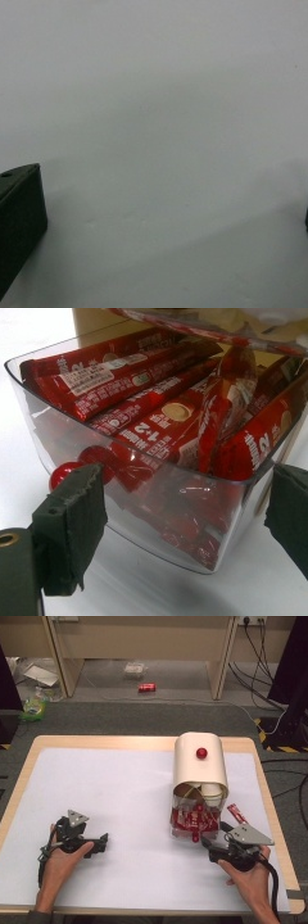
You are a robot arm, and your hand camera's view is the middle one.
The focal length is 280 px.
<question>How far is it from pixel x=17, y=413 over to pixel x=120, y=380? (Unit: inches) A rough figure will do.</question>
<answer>5</answer>
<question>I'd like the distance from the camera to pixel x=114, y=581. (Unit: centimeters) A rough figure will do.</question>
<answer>14</answer>
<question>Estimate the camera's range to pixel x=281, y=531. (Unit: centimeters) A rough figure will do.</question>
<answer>9</answer>
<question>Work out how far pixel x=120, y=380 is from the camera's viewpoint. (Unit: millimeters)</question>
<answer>156</answer>
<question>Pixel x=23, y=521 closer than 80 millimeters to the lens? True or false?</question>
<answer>False.</answer>
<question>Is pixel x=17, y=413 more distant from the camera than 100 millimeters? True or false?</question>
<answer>True.</answer>
